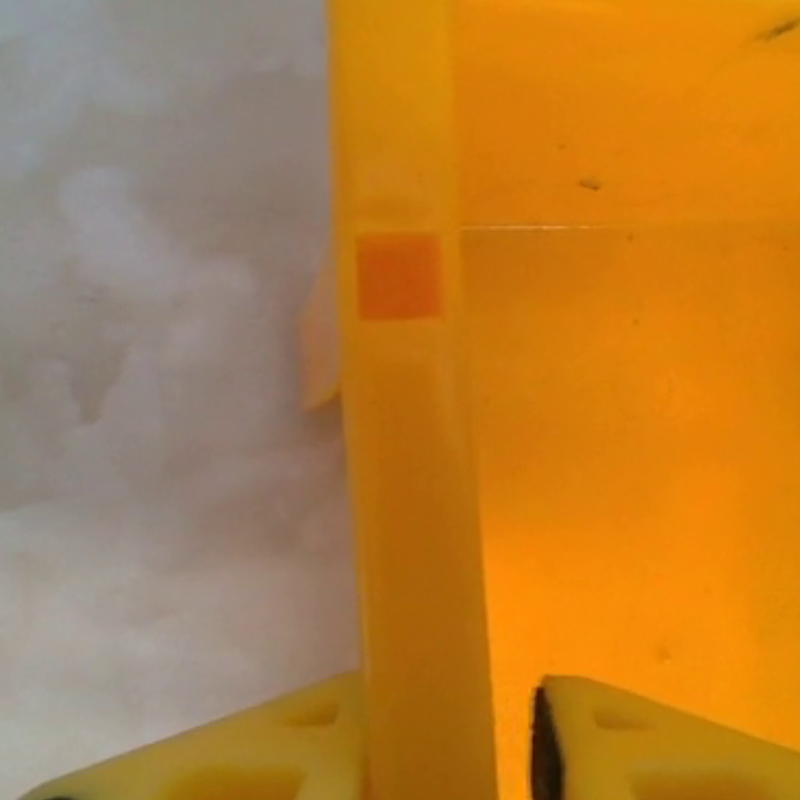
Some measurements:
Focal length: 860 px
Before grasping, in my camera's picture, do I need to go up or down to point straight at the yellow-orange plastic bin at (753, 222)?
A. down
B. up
B
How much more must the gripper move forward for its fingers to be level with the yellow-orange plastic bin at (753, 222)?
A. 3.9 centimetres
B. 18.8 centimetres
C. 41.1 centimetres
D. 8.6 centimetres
D
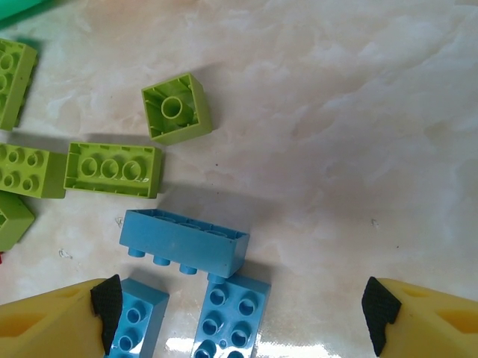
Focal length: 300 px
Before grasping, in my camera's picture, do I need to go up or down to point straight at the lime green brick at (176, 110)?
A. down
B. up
B
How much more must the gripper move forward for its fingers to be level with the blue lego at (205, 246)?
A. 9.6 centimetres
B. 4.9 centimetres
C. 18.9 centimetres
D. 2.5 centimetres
B
